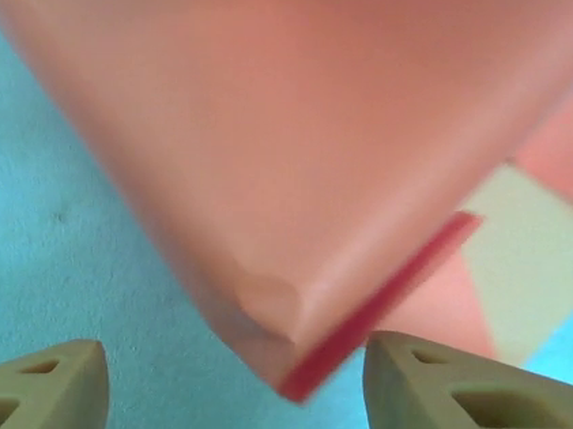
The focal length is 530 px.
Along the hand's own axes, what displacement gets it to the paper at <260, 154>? Right by 0.4 centimetres, then up by 3.8 centimetres, then forward by 0.3 centimetres
